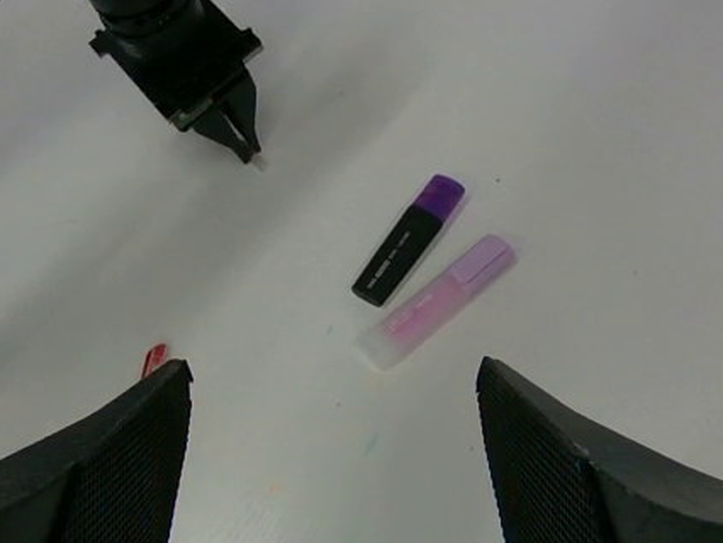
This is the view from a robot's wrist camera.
As far as I can tell, the spot at pixel x=16, y=513 is 70 millimetres from the camera.
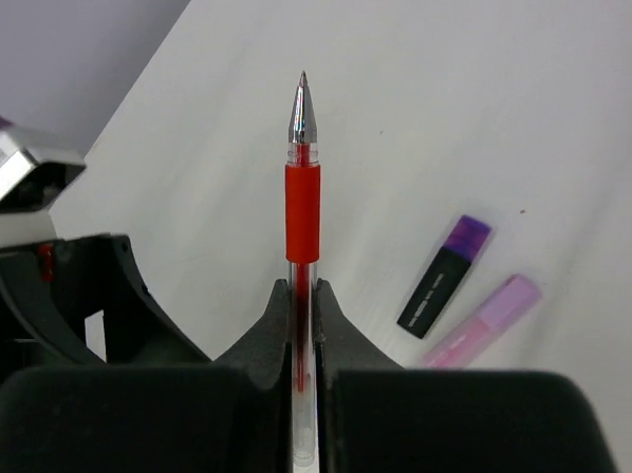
As far as I can tell, the spot at pixel x=112, y=455 is 31 millimetres from the camera.
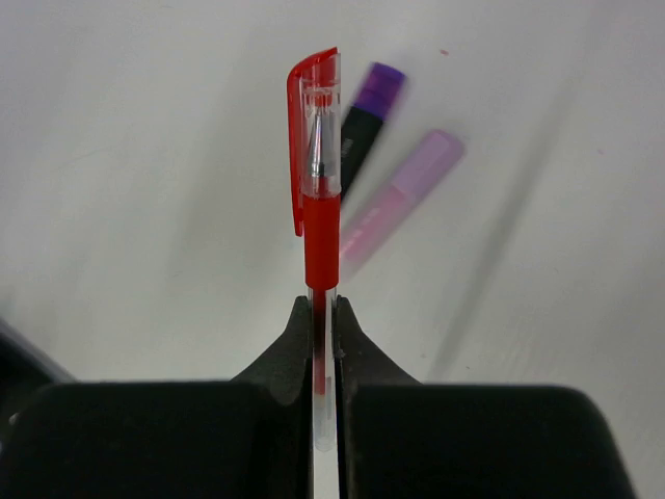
As far as I can tell, the spot at pixel x=520, y=17 is 250 millimetres from the camera.
